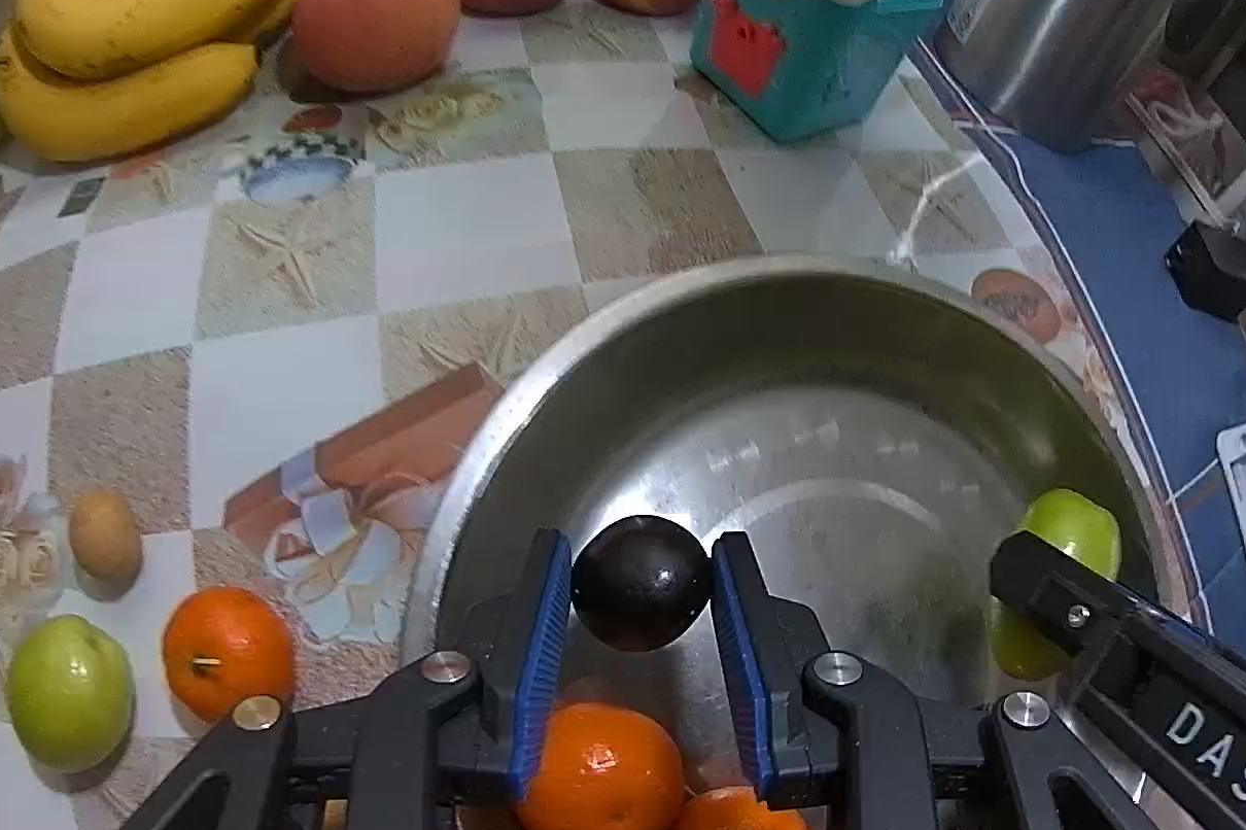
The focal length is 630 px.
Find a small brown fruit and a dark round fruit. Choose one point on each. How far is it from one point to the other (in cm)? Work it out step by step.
Small brown fruit: at (105, 534), depth ≈ 12.6 cm
Dark round fruit: at (641, 582), depth ≈ 11.3 cm
Offset across the image ≈ 14.7 cm
Depth offset = 12.6 - 11.3 = 1.3 cm
Straight-line distance = √(offset across the image² + depth offset²) = √(14.7² + 1.3²) = 14.8 cm
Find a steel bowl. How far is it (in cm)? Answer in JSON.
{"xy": [828, 294], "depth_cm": 18.5}
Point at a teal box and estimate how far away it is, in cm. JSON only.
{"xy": [811, 54], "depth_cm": 21.1}
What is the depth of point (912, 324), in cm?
19.0
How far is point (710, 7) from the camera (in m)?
0.237
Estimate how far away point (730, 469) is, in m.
0.185
